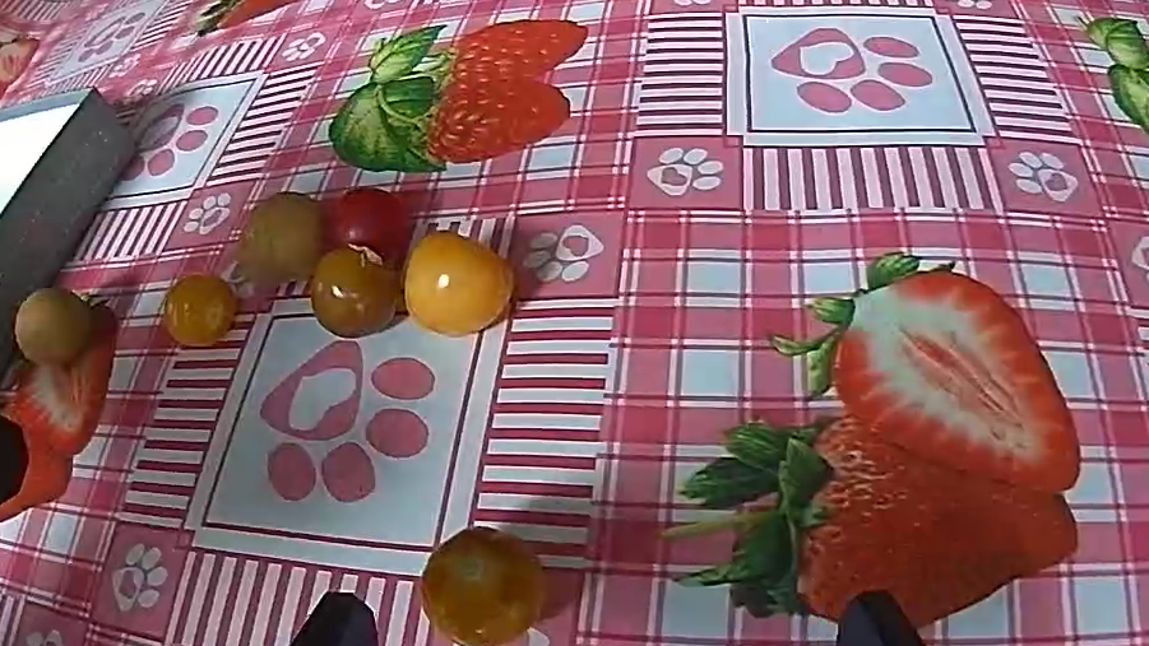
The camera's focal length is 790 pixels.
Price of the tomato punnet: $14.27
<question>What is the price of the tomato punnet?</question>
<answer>$14.27</answer>
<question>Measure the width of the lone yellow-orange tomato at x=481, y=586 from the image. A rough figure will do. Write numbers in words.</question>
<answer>two centimetres</answer>
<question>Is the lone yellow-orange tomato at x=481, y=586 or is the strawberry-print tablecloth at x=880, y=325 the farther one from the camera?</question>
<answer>the strawberry-print tablecloth</answer>
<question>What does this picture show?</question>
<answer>Several small, round tomato-like fruits lie on a pink and white tablecloth printed with strawberries and paw prints.</answer>
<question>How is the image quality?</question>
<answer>Bright but slightly soft and grainy</answer>
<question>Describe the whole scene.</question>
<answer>A checked and striped cloth with strawberry and paw-print designs covers the surface. Small round fruits in red, yellow, orange and brownish green are scattered on the left side and near the bottom, with a few grouped together. Part of a grey object with a white top shows at the left edge, and dark gripper tips are visible at the bottom.</answer>
